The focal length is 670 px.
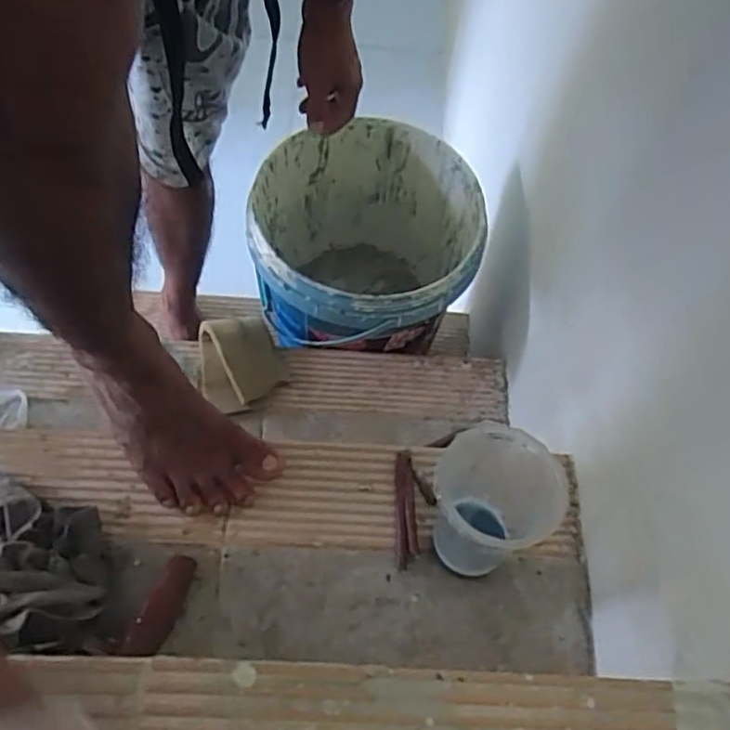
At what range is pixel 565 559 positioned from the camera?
23.85 inches

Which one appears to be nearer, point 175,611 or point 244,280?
point 175,611

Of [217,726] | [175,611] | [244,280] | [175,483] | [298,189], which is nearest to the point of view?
[217,726]

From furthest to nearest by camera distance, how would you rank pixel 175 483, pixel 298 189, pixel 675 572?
1. pixel 298 189
2. pixel 175 483
3. pixel 675 572

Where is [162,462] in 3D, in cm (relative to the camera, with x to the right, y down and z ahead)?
(-17.8, 8.5, 59.3)

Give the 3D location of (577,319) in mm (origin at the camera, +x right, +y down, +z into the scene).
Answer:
(215, -46, 681)

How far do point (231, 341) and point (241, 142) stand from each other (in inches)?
10.14

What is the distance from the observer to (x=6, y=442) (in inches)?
24.18

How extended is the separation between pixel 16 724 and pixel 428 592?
38.3 centimetres

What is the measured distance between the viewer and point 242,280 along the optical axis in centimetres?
113.0

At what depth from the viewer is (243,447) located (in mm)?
606

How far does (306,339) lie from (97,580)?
1.590ft

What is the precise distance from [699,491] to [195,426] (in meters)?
0.39

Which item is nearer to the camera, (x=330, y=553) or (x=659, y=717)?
(x=659, y=717)

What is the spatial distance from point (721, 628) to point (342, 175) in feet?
2.70

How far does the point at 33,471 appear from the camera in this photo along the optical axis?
611mm

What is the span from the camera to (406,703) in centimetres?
34.6

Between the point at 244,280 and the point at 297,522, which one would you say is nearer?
the point at 297,522

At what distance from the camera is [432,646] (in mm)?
557

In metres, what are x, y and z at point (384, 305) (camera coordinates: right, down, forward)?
(0.024, -0.073, 0.819)

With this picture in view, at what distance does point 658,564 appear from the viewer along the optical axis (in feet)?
1.54

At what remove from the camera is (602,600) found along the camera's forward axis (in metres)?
0.57

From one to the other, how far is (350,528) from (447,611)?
10.9 centimetres
